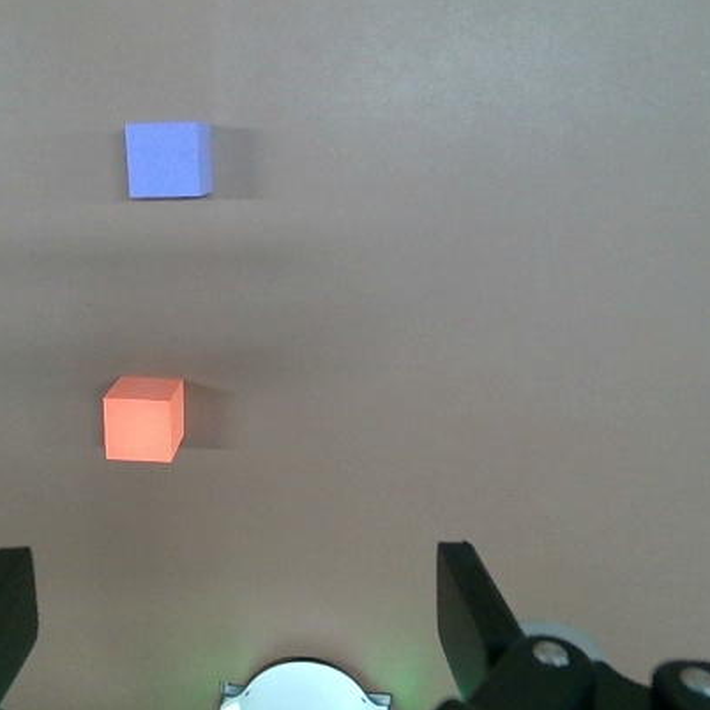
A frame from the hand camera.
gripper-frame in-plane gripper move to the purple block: Left 0.079 meters / up 0.134 meters.
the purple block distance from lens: 0.558 meters.
